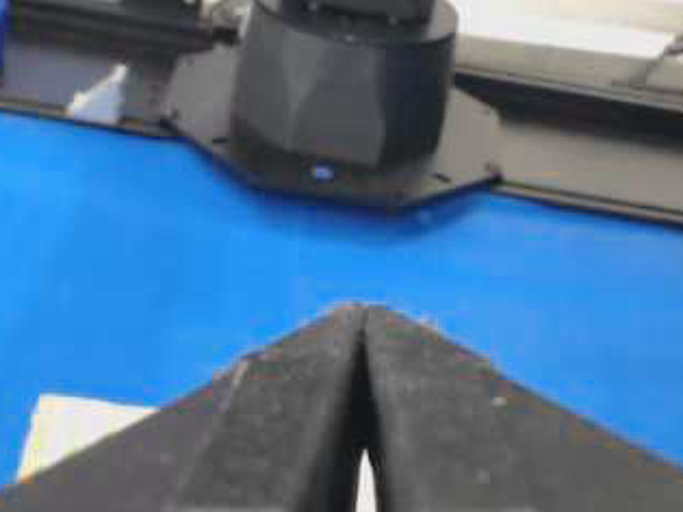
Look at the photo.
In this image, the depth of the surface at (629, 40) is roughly 43 in.
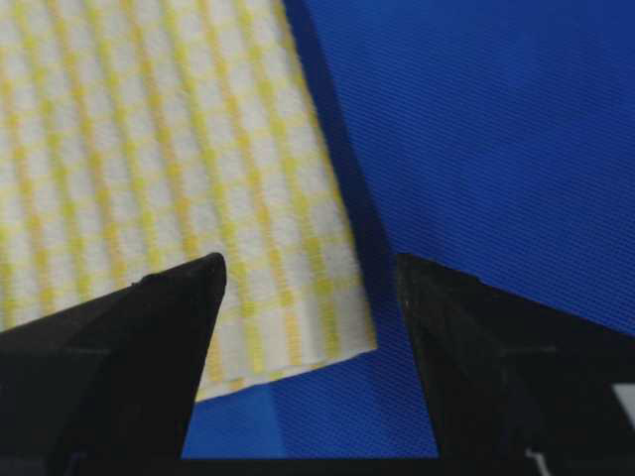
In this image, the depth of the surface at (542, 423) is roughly 3 in.
